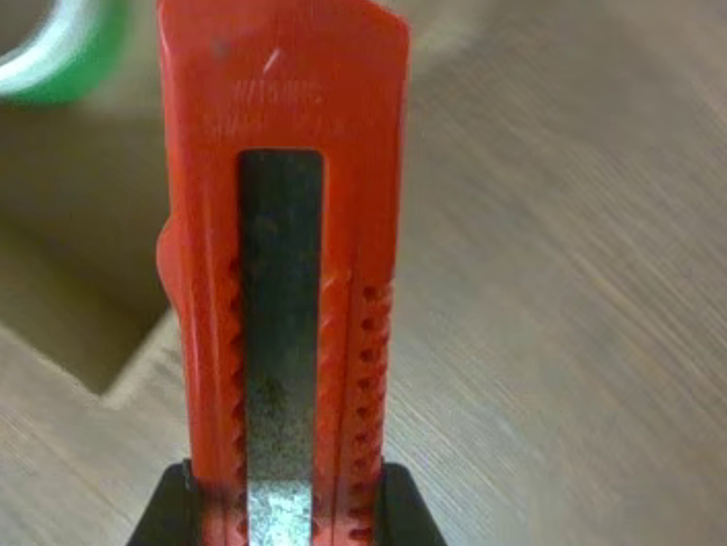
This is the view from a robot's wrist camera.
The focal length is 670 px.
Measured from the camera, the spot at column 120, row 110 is 0.299 metres away.
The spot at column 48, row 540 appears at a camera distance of 0.323 metres.
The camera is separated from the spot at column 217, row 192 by 0.066 metres.
